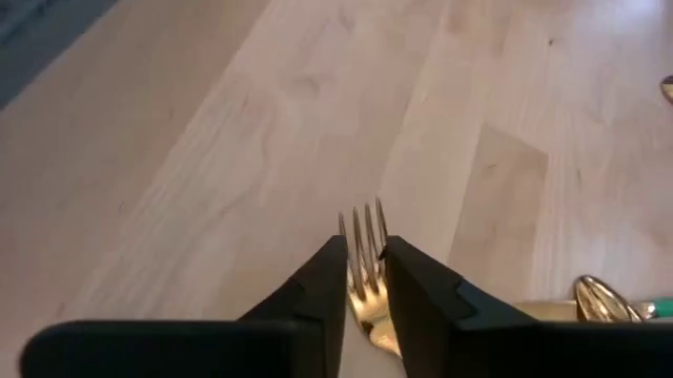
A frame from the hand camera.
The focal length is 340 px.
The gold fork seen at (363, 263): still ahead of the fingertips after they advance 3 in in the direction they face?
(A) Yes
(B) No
B
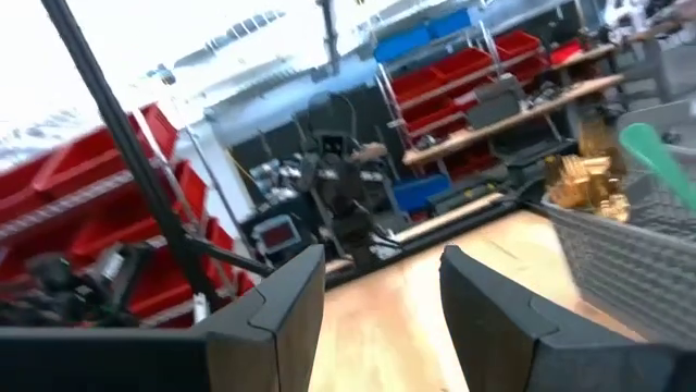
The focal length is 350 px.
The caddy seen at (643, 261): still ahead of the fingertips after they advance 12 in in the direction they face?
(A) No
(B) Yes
A
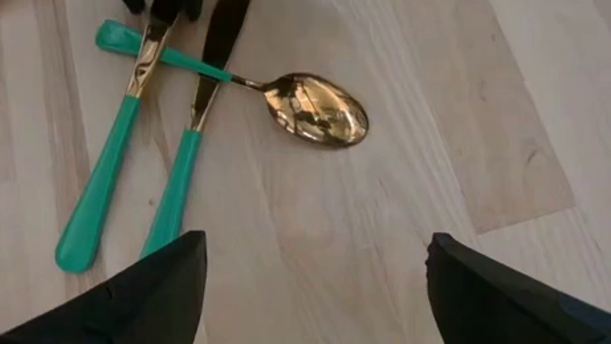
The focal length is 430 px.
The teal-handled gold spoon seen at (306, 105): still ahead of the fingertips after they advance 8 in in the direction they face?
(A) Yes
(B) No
B
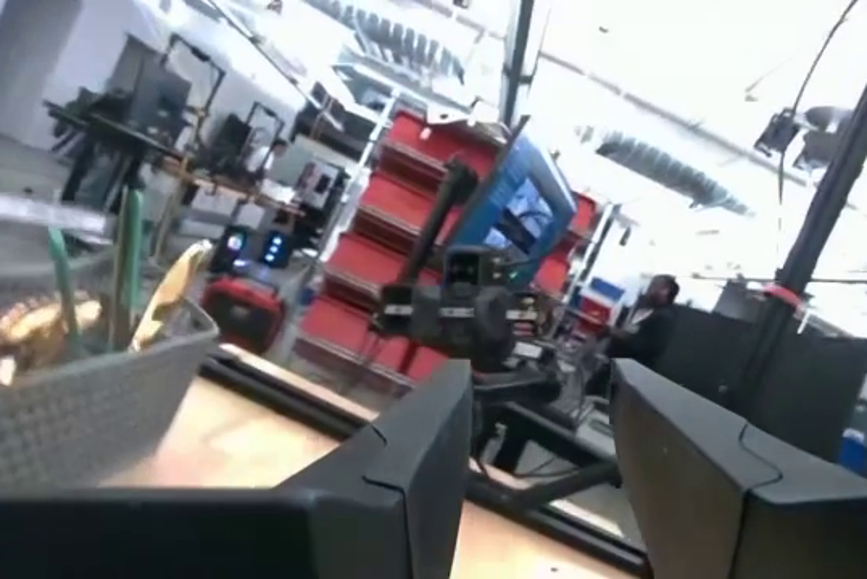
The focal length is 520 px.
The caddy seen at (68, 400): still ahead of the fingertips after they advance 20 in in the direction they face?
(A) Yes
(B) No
B
